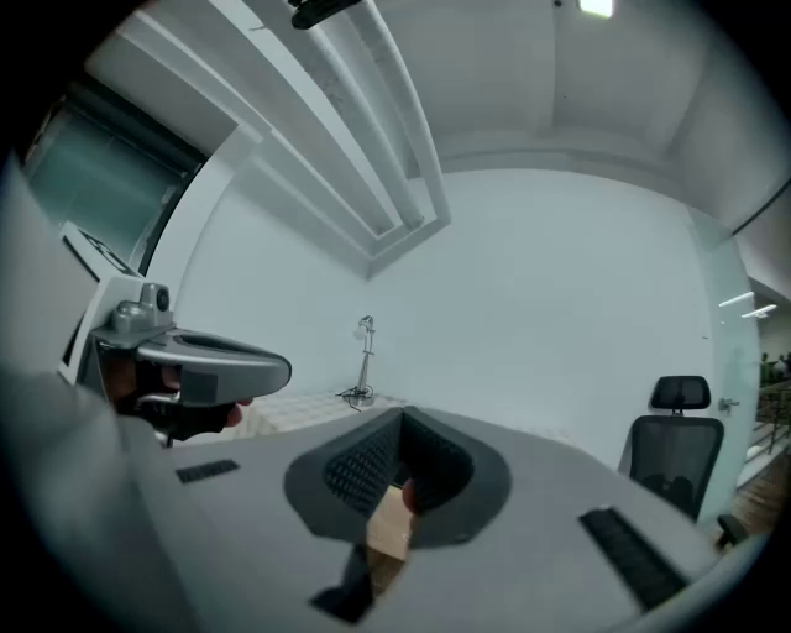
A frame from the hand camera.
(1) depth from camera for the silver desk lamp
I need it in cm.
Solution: ~84.3 cm
